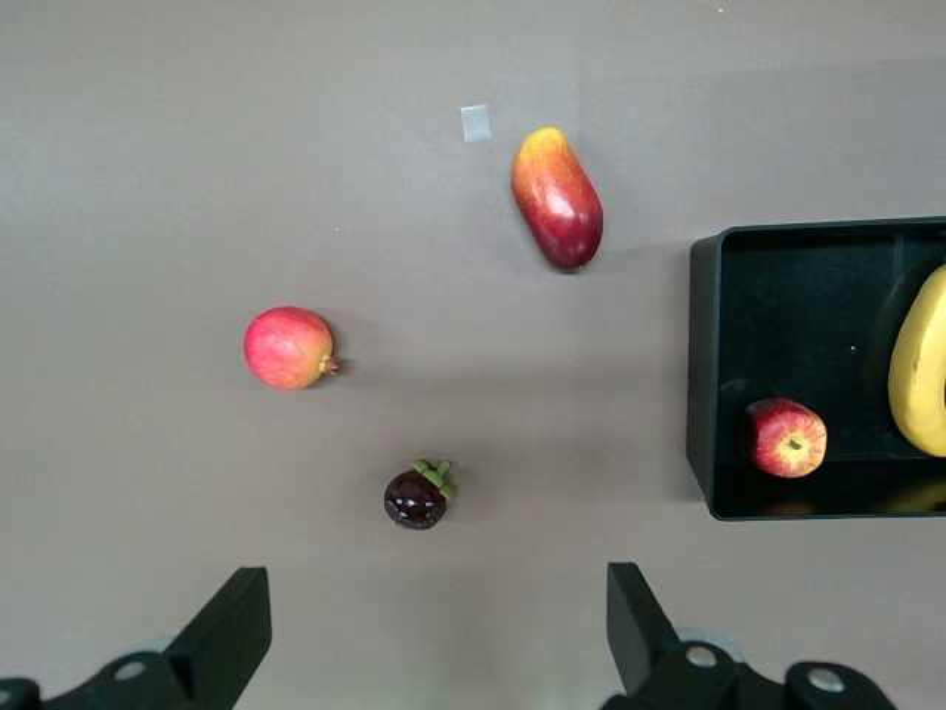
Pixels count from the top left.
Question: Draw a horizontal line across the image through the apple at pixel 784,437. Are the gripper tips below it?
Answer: Yes.

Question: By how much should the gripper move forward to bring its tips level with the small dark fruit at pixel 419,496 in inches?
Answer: About 14.6 in, forward only.

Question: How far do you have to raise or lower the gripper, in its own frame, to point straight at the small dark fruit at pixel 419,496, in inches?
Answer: Go 3.9 in down.

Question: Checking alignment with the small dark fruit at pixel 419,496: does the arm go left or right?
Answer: Pretty sure it's left.

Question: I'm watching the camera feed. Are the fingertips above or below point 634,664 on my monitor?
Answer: In the picture, the fingertips are above point 634,664.

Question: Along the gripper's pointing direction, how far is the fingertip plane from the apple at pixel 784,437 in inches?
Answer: 13.0 in from the fingertips.

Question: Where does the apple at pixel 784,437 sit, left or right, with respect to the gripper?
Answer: It's right for the apple at pixel 784,437.

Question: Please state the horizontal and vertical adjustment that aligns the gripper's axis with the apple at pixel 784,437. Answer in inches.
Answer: Shift 10.9 in right and 1.3 in down.

